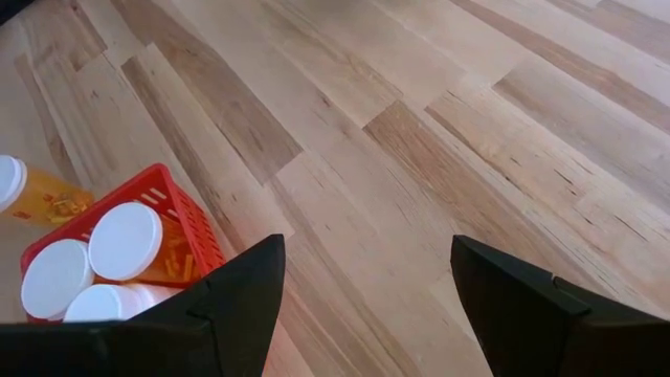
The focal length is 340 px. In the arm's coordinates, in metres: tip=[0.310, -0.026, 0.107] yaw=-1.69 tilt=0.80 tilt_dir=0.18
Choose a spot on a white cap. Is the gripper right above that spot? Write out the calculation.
White cap: pixel (59, 273)
Going straight down, the gripper lands at: (412, 287)
Gap right in the picture ≈ -0.195 m
Gap up in the picture ≈ 0.004 m
Picture right, in the arm's axes = (cos(yaw), sin(yaw)) = (cos(-1.69), sin(-1.69)) = (-0.119, -0.993)
Picture up, in the arm's axes = (-sin(yaw), cos(yaw)) = (0.993, -0.119)
Move = gap right · picture right + gap up · picture up = -0.195 · (-0.119, -0.993) + 0.004 · (0.993, -0.119) = (0.027, 0.193) m
Target = tip + move = (0.310, -0.026) + (0.027, 0.193) = (0.337, 0.167) m
Length of the move = √(0.027² + 0.193²) = 0.195 m
Lined up (within 0.02 m)? 0.195 ≥ 0.02, so no
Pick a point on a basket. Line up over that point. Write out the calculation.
Basket: pixel (152, 189)
Going straight down, the gripper lands at: (412, 287)
Gap right in the picture ≈ -0.165 m
Gap up in the picture ≈ 0.063 m
Picture right, in the arm's axes = (cos(yaw), sin(yaw)) = (cos(-1.69), sin(-1.69)) = (-0.119, -0.993)
Picture up, in the arm's axes = (-sin(yaw), cos(yaw)) = (0.993, -0.119)
Move = gap right · picture right + gap up · picture up = -0.165 · (-0.119, -0.993) + 0.063 · (0.993, -0.119) = (0.082, 0.156) m
Target = tip + move = (0.310, -0.026) + (0.082, 0.156) = (0.392, 0.130) m
Length of the move = √(0.082² + 0.156²) = 0.176 m
Lined up to begin with (within 0.02 m)? 0.176 ≥ 0.02, so no
